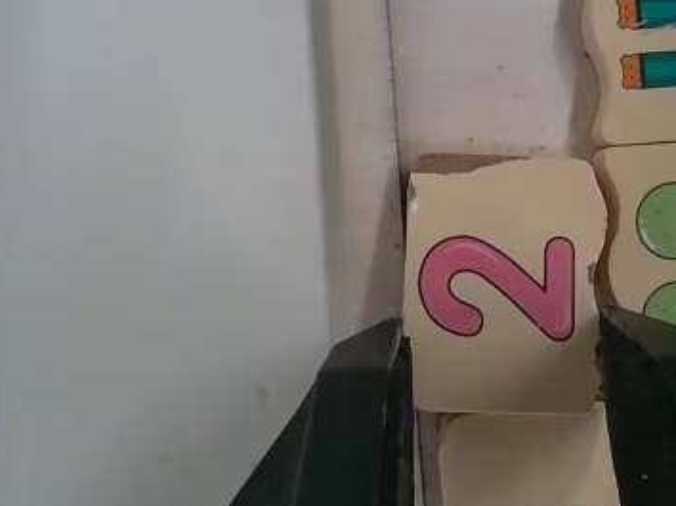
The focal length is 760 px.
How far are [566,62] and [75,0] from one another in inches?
2.81

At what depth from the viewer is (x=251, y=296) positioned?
11.3 cm

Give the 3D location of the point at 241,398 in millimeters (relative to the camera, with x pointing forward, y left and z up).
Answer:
(114, 14, -22)

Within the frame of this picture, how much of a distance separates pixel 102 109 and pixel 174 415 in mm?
46

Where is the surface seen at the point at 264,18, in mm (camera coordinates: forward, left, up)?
(111, 10, 34)

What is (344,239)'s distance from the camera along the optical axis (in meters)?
0.111

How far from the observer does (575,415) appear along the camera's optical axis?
104 mm

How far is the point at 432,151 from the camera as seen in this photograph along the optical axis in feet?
0.355

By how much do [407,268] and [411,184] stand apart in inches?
0.47

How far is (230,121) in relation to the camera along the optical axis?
0.112 metres

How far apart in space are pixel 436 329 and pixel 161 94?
0.172 ft

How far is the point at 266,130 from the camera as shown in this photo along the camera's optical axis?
0.366 ft

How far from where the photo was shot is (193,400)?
0.377 feet

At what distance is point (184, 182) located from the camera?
4.46 inches

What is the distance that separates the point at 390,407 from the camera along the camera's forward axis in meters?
0.075

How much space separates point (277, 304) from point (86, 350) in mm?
29

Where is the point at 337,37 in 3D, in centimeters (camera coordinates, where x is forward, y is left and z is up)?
(10.8, 0.0, 3.1)

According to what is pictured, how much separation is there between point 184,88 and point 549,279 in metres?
0.059
